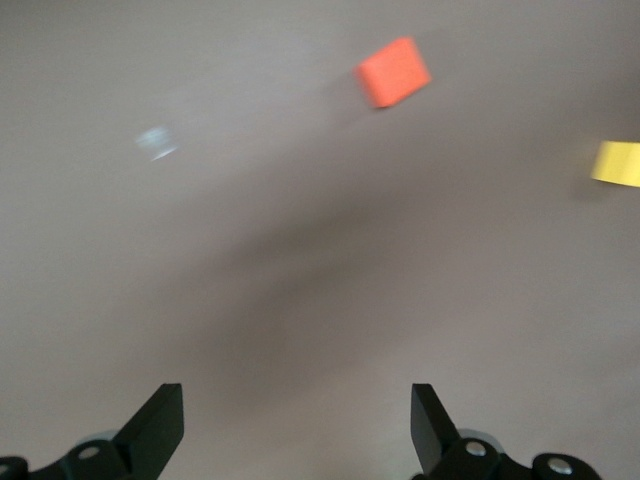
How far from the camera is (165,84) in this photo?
1.319 feet

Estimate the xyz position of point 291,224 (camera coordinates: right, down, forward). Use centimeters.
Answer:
(-3.8, -2.4, 46.4)

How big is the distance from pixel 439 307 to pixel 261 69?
0.370 meters

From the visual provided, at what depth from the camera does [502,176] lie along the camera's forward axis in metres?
0.480

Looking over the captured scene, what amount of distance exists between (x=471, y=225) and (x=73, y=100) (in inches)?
18.67

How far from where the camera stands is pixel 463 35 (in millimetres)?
424

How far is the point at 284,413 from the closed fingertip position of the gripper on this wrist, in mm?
422

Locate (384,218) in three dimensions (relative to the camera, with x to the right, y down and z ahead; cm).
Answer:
(7.5, -3.2, 47.7)

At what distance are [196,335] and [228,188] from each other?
0.194 meters

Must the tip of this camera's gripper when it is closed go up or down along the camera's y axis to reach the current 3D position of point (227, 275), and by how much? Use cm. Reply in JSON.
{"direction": "up", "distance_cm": 2.5}

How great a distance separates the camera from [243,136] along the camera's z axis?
1.402 ft

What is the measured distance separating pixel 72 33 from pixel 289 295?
0.359 metres

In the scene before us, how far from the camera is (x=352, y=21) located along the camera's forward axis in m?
0.406

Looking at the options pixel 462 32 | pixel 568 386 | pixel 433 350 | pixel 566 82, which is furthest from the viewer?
pixel 568 386

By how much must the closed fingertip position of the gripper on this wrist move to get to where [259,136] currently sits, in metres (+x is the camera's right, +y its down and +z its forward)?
(-0.060, -0.182, 0.265)

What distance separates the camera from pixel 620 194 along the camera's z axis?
50.8 cm

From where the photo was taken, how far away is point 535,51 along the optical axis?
439 mm

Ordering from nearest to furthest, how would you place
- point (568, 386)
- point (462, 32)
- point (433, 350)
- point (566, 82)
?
point (462, 32) → point (566, 82) → point (433, 350) → point (568, 386)

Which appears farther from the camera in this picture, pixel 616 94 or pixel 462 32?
pixel 616 94

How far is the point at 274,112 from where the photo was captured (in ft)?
1.392

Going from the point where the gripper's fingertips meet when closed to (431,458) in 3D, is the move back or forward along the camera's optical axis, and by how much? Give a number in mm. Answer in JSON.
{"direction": "back", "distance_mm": 43}

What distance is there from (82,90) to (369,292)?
394 mm

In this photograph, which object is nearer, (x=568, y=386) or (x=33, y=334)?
(x=33, y=334)

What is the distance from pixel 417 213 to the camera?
481 millimetres

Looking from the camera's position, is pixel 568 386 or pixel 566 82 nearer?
pixel 566 82

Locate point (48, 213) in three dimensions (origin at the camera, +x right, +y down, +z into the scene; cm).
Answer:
(-30.4, -3.5, 42.5)

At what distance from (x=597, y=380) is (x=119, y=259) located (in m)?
0.714
